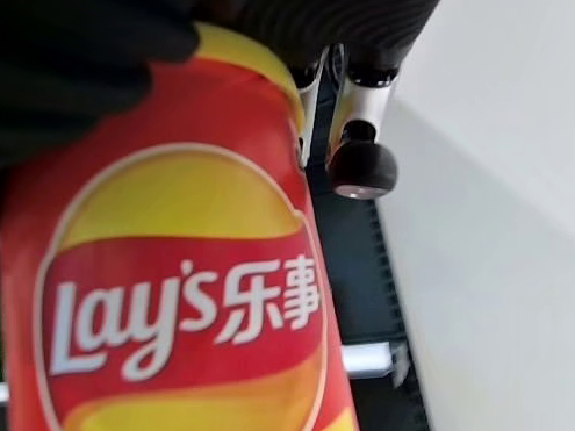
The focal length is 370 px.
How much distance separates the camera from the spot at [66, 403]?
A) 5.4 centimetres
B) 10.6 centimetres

A)

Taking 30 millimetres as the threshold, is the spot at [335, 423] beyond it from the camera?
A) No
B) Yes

B)

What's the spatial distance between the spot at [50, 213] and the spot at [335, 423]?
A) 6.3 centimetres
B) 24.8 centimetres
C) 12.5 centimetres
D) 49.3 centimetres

A)

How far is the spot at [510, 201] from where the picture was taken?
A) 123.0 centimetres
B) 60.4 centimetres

B)

